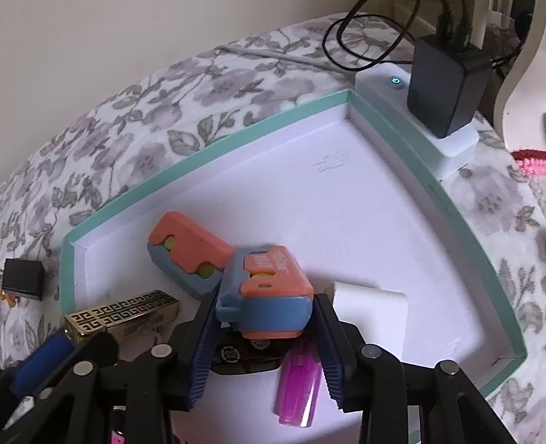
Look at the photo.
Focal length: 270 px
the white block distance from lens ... 12 centimeters
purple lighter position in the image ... (300, 386)
